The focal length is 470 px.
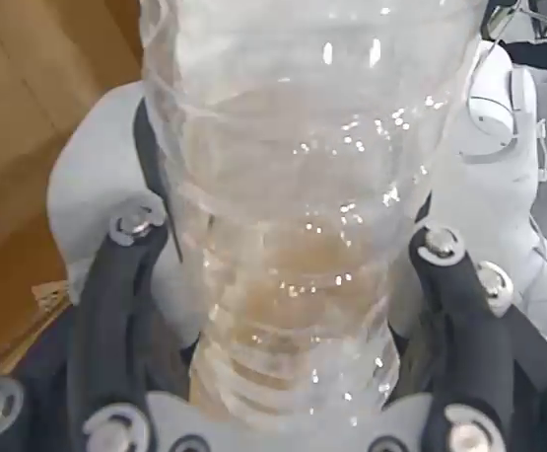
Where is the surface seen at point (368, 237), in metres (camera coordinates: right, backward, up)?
(0.017, -0.084, -0.002)

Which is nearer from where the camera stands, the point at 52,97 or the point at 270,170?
the point at 270,170

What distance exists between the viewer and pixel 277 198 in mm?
76

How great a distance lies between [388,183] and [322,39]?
0.028 meters

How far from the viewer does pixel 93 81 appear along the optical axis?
0.464m

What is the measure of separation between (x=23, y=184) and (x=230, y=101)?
1.414 feet

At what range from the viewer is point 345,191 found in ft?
0.248

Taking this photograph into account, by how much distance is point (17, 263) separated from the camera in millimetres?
378

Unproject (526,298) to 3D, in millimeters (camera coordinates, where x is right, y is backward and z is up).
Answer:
(302, -570, -87)

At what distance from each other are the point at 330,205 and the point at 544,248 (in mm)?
617

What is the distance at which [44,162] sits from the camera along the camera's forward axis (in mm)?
447

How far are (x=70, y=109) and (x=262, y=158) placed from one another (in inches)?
17.45

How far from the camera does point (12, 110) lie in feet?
1.371

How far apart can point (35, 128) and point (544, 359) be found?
46.0 centimetres

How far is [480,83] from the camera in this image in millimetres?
406

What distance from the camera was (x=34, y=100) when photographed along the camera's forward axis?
0.429 meters

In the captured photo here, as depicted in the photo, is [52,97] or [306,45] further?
[52,97]

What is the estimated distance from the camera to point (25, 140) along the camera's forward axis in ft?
1.410

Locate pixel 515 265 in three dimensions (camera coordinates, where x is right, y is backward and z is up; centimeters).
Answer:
(29.4, -57.6, -4.9)
